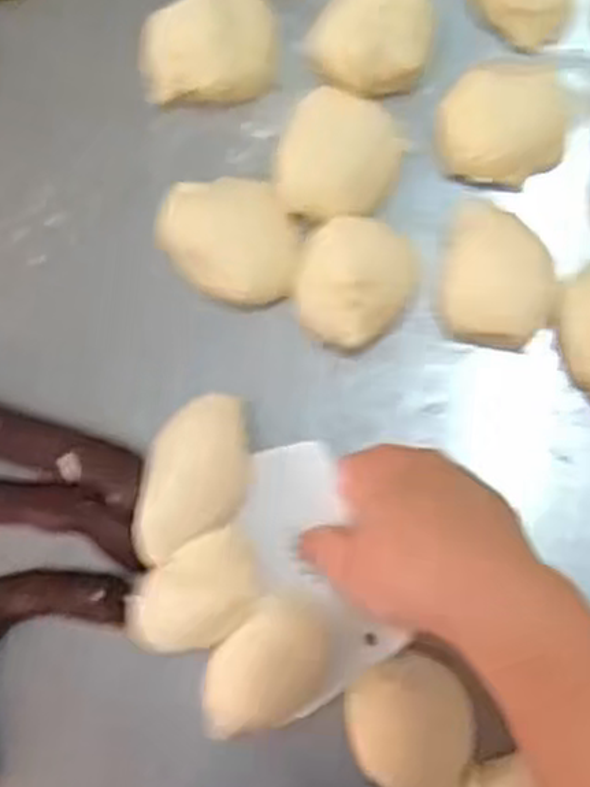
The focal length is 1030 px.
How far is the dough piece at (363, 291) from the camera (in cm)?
51.7
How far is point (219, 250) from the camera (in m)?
0.51
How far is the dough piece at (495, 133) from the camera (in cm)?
52.1
